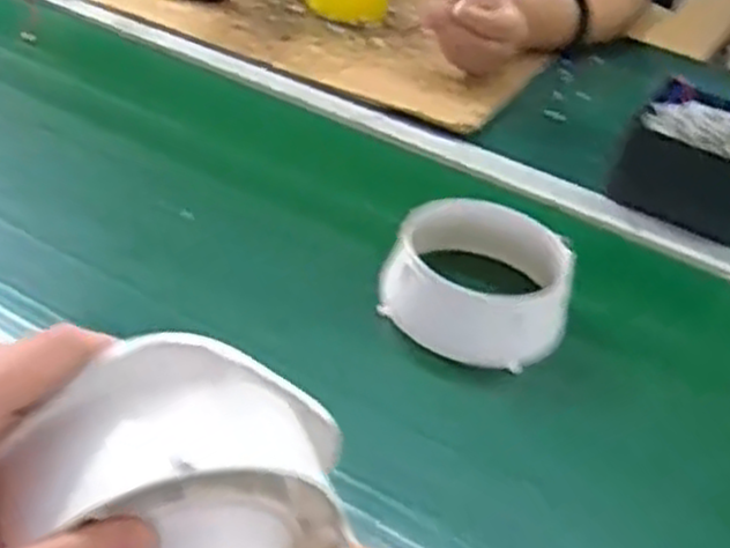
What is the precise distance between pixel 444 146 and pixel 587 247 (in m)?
0.195

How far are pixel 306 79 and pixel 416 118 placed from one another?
0.429 feet

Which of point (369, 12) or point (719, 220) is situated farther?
point (369, 12)

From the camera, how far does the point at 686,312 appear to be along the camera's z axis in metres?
0.656

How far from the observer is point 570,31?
0.998m

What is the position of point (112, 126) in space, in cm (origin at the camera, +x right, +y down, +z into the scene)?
(-22.1, -12.9, 77.5)

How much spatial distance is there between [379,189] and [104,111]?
258 mm

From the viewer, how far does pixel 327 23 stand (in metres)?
1.011

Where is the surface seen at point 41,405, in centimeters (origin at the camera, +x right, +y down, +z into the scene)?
(-11.1, 4.5, 30.2)

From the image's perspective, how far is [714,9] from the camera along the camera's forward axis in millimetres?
1722

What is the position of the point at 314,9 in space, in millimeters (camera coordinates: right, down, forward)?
(-58, -304, 1030)

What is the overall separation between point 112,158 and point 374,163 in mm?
227

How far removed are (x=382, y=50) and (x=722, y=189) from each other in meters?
0.394

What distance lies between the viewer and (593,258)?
68.6 centimetres

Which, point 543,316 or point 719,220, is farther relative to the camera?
point 719,220

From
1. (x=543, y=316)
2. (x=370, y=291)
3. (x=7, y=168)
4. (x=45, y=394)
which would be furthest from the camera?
(x=7, y=168)

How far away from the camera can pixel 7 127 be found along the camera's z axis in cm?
75.3

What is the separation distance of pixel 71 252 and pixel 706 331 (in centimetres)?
46.0

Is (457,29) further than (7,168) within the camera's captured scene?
Yes

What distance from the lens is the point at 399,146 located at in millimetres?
836

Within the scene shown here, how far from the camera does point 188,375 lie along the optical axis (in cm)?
31.3

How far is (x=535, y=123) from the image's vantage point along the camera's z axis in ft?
2.967

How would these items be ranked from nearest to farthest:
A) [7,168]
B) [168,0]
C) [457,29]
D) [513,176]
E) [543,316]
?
[543,316] → [7,168] → [513,176] → [457,29] → [168,0]
